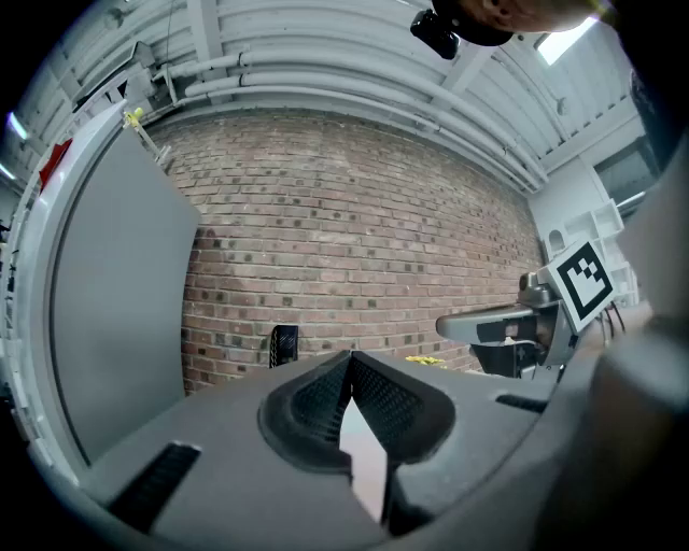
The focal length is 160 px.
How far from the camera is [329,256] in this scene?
709 mm

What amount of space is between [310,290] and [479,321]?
609mm

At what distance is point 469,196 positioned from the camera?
1.071 meters

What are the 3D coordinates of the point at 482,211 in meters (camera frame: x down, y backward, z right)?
(-0.517, -1.079, 1.140)

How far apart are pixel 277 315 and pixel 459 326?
2.066ft

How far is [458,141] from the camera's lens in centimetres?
115.7

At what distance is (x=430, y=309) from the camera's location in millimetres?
772

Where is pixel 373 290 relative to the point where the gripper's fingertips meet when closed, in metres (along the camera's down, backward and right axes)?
(0.024, -0.614, 0.111)

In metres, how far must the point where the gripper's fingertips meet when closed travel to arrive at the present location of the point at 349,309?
0.582

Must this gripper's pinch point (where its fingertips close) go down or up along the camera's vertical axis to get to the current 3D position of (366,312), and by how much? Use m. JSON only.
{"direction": "down", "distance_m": 0.121}

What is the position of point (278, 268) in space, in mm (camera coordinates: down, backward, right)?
(-19, -649, -286)

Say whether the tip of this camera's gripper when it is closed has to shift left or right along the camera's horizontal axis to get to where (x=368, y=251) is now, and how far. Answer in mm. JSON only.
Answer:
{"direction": "right", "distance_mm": 96}

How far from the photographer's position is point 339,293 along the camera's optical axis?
2.254ft

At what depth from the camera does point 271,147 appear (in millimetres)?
758

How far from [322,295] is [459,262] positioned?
0.836m

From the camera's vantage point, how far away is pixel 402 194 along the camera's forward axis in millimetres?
881

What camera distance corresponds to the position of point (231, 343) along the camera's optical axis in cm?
54.7

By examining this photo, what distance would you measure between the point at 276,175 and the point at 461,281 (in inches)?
47.09

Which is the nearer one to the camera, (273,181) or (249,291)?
(249,291)

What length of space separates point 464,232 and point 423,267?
48.7cm

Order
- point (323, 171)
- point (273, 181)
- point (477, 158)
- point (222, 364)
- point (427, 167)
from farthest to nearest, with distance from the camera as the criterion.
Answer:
point (477, 158) → point (427, 167) → point (323, 171) → point (273, 181) → point (222, 364)

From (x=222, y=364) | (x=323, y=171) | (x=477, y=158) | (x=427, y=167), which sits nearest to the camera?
(x=222, y=364)

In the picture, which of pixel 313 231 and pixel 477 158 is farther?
pixel 477 158

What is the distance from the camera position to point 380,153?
924mm

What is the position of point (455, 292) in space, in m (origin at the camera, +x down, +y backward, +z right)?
(0.111, -0.834, 0.631)

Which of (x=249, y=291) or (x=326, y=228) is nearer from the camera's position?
(x=249, y=291)

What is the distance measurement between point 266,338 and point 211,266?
391 millimetres
